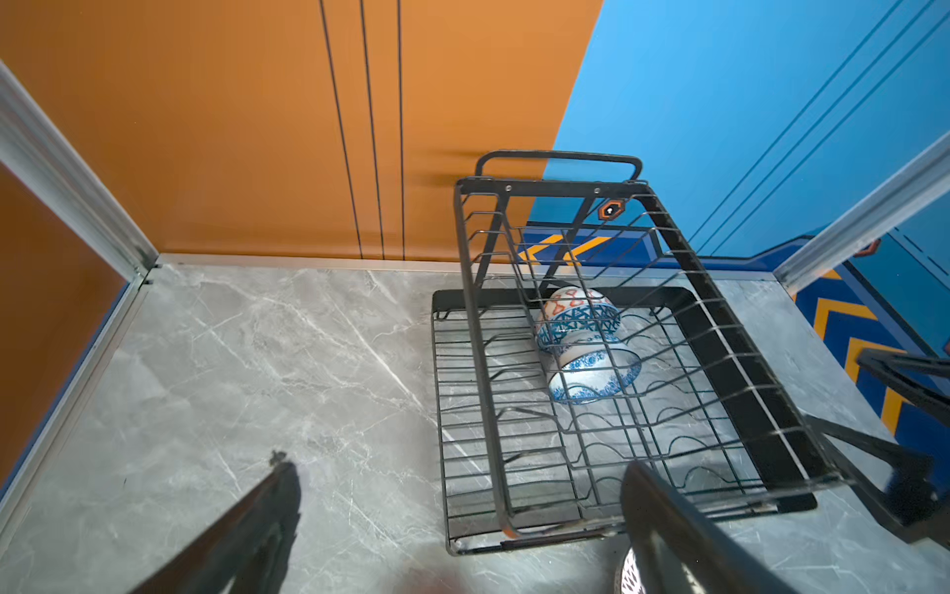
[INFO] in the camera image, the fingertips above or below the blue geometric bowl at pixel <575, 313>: below
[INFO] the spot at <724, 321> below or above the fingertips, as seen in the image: above
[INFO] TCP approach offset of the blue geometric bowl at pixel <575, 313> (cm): 29.8
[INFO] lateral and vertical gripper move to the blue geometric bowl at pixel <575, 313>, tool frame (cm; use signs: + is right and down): [14.5, 12.2]
